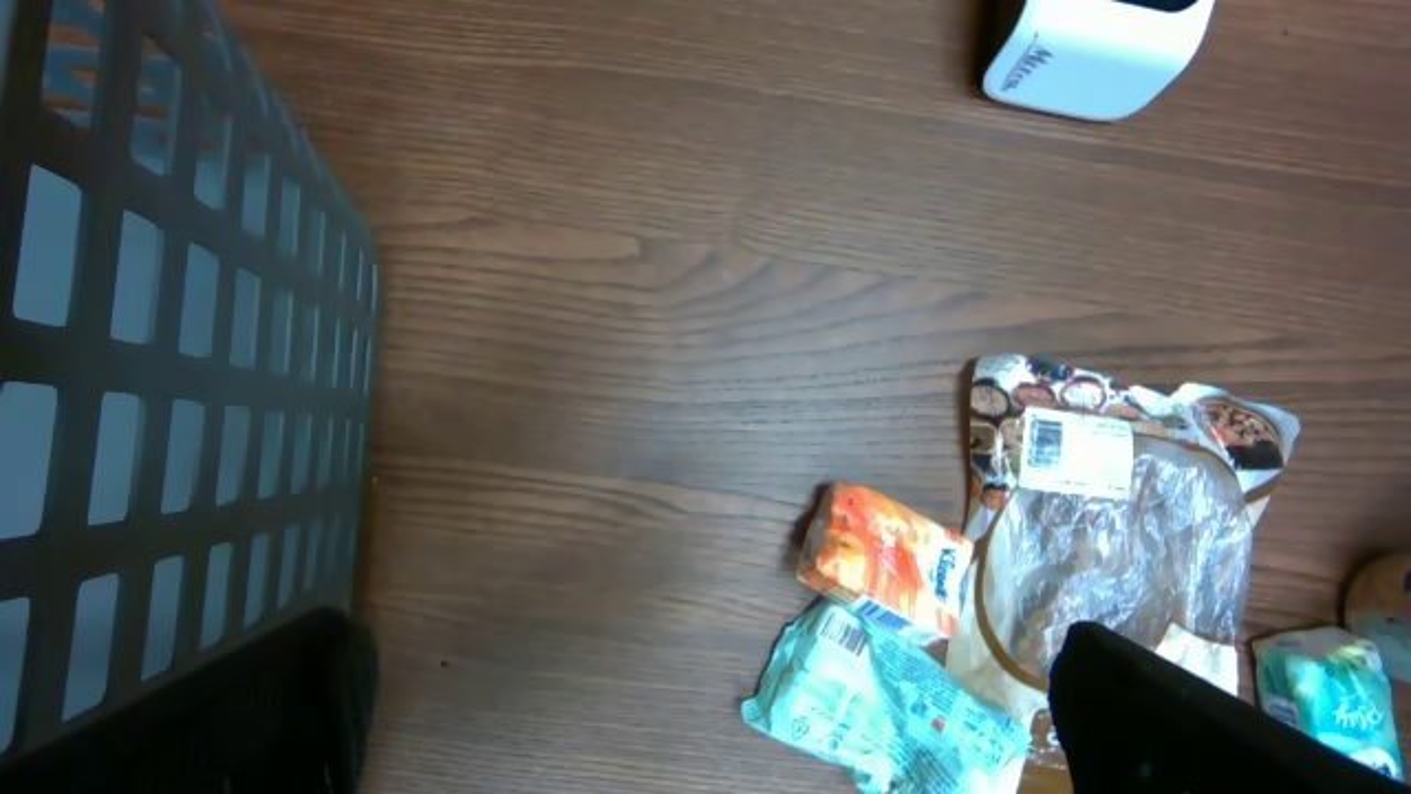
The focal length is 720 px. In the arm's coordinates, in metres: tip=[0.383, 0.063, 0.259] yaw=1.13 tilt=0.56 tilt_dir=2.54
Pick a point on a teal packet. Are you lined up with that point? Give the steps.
Teal packet: at (860, 702)
Going straight down, the gripper lands at: (653, 516)
Offset right in the picture ≈ 0.098 m
Offset up in the picture ≈ -0.085 m
Picture right, in the arm's axes = (cos(yaw), sin(yaw)) = (cos(1.13), sin(1.13)) = (0.427, 0.904)
Picture up, in the arm's axes = (-sin(yaw), cos(yaw)) = (-0.904, 0.427)
Move = offset right × picture right + offset up × picture up = 0.098 × (0.427, 0.904) + (-0.085) × (-0.904, 0.427) = (0.119, 0.052) m
Goal = tip + move = (0.383, 0.063) + (0.119, 0.052) = (0.502, 0.115) m
Distance to move = √(0.119² + 0.052²) = 0.130 m
Lined up (within 0.02 m)? 0.130 ≥ 0.02, so no
